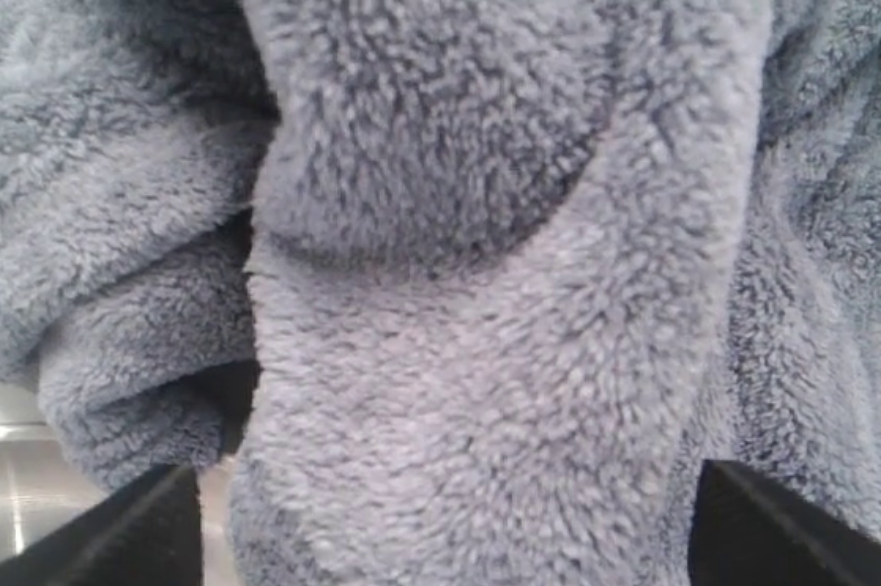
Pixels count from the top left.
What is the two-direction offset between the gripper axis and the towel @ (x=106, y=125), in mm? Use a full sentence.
The alignment correction needed for the towel @ (x=106, y=125) in gripper coordinates is 61 mm left and 59 mm up.
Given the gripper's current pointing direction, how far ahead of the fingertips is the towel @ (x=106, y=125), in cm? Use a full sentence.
Counting only the direction the gripper points, the towel @ (x=106, y=125) is ahead of the jaw tips by 4.3 cm.
